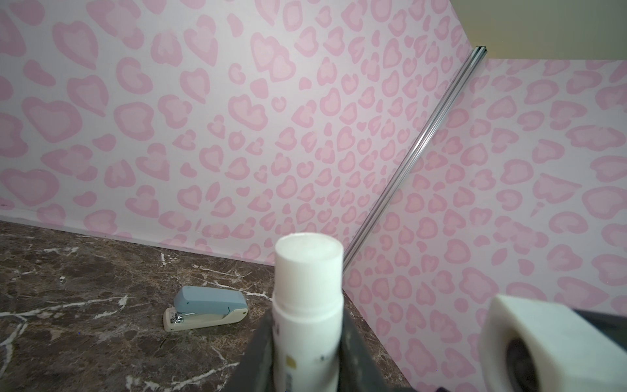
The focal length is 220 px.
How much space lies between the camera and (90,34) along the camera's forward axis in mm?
377

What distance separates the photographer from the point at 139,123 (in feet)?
1.493

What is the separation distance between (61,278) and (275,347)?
49.3 centimetres

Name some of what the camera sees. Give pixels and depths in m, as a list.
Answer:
- stapler (206, 307): 0.406 m
- cap (308, 265): 0.065 m

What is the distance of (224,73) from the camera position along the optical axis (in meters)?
0.489

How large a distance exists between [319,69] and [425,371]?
2.794ft

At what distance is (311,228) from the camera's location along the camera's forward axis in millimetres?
788

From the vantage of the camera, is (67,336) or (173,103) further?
(173,103)

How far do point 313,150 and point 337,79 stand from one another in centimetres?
19.5

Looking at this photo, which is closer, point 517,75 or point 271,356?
point 271,356

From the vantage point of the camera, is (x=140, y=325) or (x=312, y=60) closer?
(x=140, y=325)

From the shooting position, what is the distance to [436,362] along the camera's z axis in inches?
24.59

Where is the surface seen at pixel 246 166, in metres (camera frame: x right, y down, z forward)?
(-0.158, -0.073, 0.593)

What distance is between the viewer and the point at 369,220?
2.928 ft

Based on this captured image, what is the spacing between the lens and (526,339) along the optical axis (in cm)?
6.9

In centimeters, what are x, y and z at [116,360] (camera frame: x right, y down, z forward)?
(-26.8, 22.0, 31.2)

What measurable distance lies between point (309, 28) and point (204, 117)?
1.062 ft

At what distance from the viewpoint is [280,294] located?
0.228 ft
